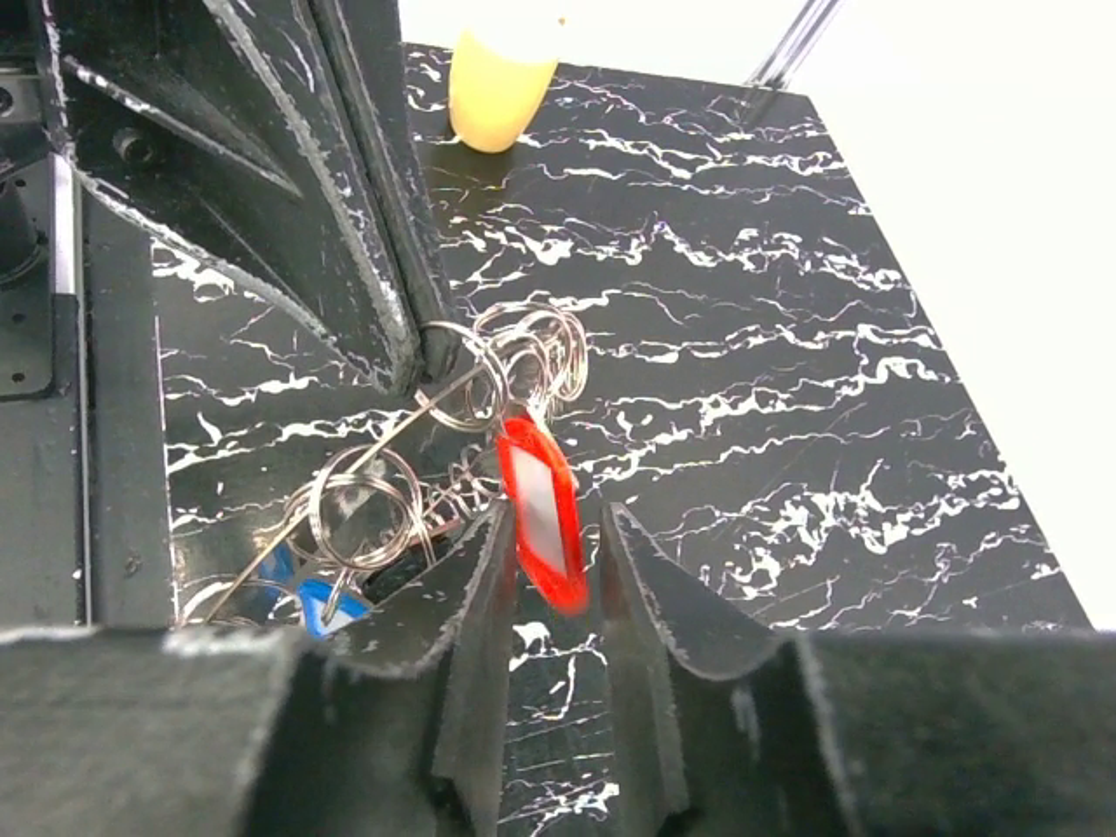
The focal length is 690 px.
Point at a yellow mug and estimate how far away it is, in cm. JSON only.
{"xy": [506, 56], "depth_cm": 50.0}
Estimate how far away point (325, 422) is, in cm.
43.8
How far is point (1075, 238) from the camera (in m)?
0.582
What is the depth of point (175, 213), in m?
0.129
